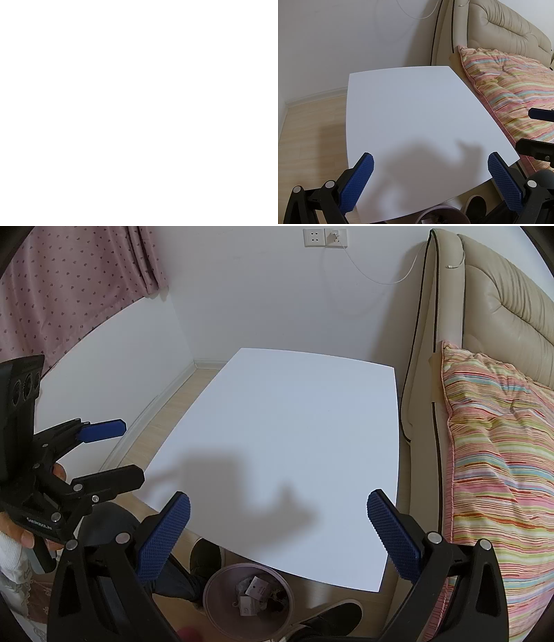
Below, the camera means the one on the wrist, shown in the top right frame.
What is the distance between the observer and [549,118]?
0.140 m

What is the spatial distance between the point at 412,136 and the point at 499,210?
0.405 m

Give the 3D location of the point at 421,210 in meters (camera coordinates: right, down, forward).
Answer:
(0.004, 0.149, 0.172)

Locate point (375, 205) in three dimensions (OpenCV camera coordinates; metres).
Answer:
(-0.066, 0.138, 0.167)

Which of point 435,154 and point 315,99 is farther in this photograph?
point 315,99

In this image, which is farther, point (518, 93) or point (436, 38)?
point (436, 38)

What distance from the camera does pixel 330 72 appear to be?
844mm

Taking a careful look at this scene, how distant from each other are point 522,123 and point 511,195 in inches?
19.97

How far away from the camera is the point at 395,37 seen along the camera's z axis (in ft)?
2.731

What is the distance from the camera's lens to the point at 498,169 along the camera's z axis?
81mm

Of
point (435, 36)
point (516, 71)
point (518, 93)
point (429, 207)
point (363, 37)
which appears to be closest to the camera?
point (429, 207)

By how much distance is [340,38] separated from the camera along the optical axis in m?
0.704

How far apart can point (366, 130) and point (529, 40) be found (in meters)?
1.366

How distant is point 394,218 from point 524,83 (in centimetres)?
74.0

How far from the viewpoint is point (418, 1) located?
0.677m

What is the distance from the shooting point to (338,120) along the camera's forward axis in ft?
2.766

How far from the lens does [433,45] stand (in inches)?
35.47

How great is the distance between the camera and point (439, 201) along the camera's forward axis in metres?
0.182

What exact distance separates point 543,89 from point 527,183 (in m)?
0.914

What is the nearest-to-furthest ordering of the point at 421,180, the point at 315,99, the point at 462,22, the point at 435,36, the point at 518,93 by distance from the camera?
the point at 421,180 < the point at 518,93 < the point at 462,22 < the point at 435,36 < the point at 315,99

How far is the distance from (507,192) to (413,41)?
0.995 meters

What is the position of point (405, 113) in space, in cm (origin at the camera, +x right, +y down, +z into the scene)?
(-2.3, 0.4, 30.0)

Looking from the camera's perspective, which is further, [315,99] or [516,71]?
[315,99]
